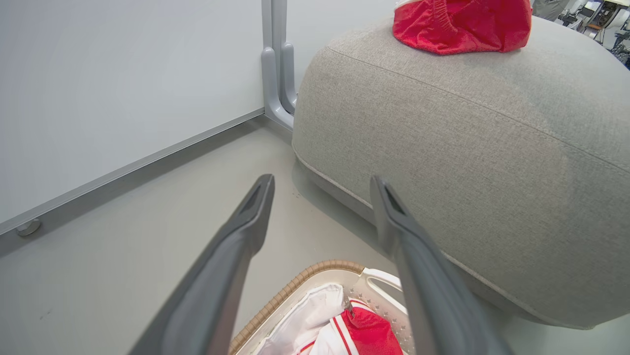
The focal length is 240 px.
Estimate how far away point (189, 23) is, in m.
0.422
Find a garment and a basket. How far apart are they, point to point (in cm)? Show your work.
Garment: pixel (458, 22), depth ~ 30.9 cm
Basket: pixel (291, 291), depth ~ 27.3 cm
Gap across the image ~ 39.4 cm
Depth gap = 30.9 - 27.3 = 3.6 cm
Straight-line distance = sqrt(gap across the image**2 + depth gap**2) = sqrt(39.4**2 + 3.6**2) = 39.6 cm
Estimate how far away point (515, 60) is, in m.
0.299
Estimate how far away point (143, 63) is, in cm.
39.7
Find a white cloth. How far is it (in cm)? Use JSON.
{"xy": [315, 307], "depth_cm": 31.4}
